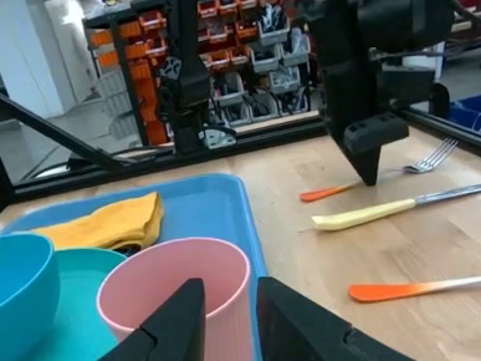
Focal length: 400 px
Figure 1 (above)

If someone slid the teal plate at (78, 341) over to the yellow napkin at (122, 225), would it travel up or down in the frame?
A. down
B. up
B. up
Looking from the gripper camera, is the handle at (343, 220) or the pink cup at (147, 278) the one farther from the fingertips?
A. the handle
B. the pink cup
A. the handle
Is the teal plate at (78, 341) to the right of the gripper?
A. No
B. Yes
A. No
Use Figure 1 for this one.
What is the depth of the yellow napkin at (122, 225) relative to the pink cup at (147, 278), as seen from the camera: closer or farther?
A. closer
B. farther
B. farther
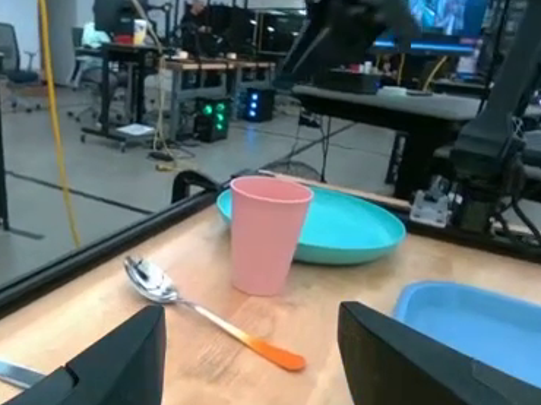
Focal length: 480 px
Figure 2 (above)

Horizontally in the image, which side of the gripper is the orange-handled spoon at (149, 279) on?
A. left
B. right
A. left
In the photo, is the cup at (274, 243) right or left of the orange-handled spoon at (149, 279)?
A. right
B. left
A. right
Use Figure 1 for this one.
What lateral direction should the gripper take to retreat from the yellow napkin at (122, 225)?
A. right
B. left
A. right
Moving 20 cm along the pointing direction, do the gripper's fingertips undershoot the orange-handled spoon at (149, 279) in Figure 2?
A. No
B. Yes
B. Yes
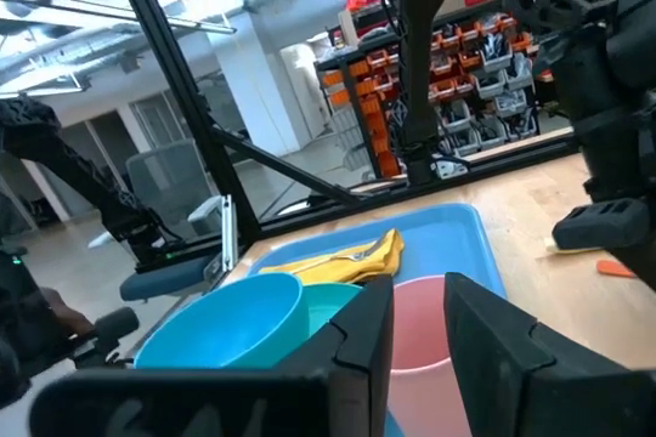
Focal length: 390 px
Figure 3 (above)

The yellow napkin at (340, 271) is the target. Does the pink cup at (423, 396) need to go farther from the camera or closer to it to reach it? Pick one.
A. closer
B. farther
B. farther
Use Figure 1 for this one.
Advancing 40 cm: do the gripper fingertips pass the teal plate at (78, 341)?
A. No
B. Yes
B. Yes
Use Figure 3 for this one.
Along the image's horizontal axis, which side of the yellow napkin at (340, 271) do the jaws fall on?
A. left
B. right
B. right
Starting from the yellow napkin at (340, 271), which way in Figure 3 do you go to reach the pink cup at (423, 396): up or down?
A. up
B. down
B. down
